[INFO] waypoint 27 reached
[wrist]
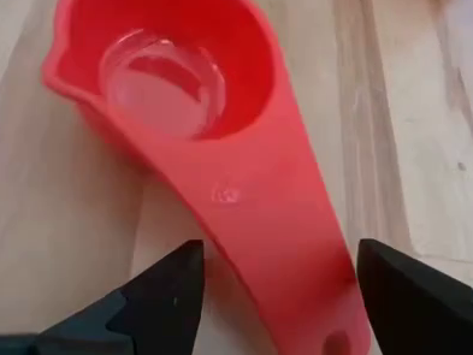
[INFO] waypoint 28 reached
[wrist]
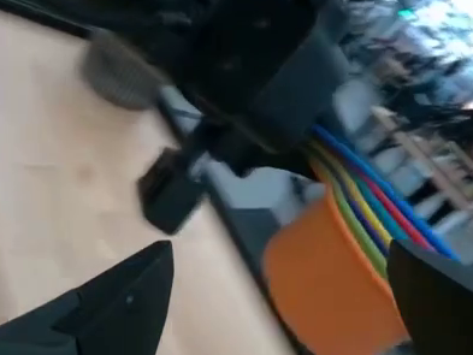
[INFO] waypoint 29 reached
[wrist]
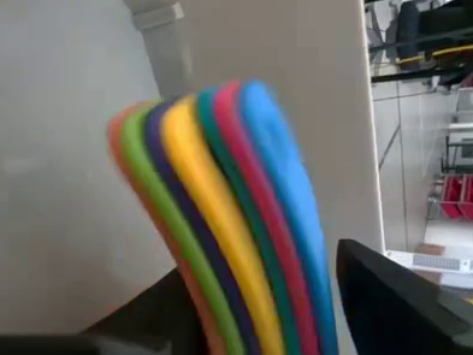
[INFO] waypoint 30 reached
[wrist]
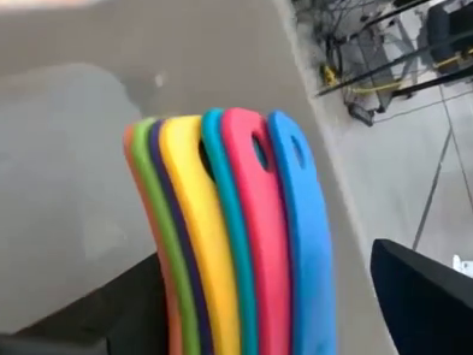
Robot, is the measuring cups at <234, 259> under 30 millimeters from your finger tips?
No.
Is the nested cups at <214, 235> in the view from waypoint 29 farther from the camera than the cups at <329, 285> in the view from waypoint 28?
No.
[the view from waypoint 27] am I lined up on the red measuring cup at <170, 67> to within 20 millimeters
No.
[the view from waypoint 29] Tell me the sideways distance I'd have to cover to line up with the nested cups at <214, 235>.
Left 15 millimeters.
